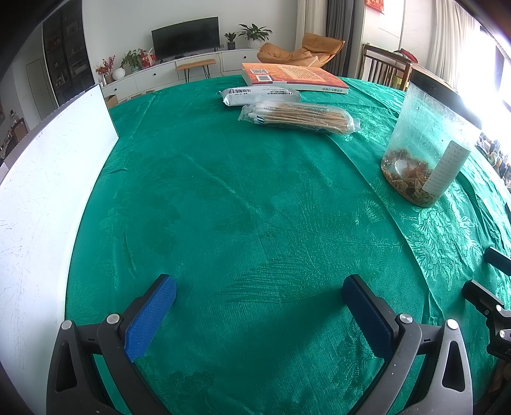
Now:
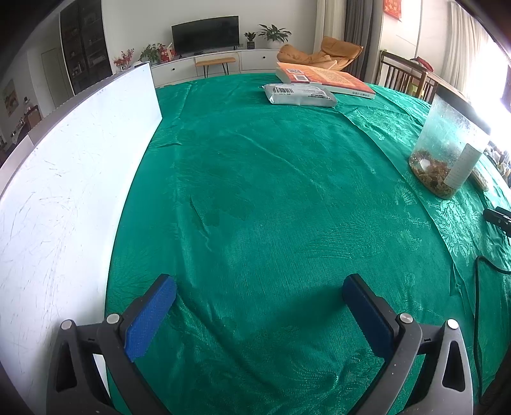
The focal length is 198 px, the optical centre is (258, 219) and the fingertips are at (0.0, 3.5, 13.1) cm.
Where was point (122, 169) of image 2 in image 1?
[72, 202]
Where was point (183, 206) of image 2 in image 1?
[118, 241]
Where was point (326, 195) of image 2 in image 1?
[261, 223]
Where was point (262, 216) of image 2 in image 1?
[184, 254]
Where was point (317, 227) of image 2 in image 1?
[244, 264]
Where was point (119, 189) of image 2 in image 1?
[69, 225]
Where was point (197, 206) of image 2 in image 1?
[128, 242]
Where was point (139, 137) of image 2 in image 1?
[88, 166]
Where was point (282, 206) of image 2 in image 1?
[207, 241]
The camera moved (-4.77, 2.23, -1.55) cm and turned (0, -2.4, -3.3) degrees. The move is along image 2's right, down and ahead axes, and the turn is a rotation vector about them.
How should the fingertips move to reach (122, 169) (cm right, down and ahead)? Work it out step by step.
Same point in image 1: (72, 202)
Lens distortion: too large to triangulate
Depth by eye ≈ 14.7 cm
Right of the camera ≈ -12.6 cm
Down from the camera ≈ -4.6 cm
From the fingertips = (right, down, depth) − fingertips = (-12.6, -4.6, 14.7) − (0.0, 3.5, 13.1) = (-12.6, -8.1, 1.6) cm
If I closed now, would that point be between the fingertips? no
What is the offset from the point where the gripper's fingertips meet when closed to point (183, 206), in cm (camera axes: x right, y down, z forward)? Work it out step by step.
Same point in image 1: (118, 241)
Lens distortion: too large to triangulate
Depth by eye ≈ 14.7 cm
Right of the camera ≈ -5.9 cm
Down from the camera ≈ -1.0 cm
From the fingertips = (right, down, depth) − fingertips = (-5.9, -1.0, 14.7) − (0.0, 3.5, 13.1) = (-5.9, -4.5, 1.6) cm
If I closed now, would that point be between the fingertips? no
